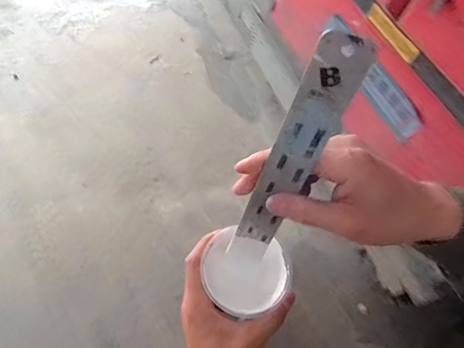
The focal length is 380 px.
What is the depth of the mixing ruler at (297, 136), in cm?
27.5
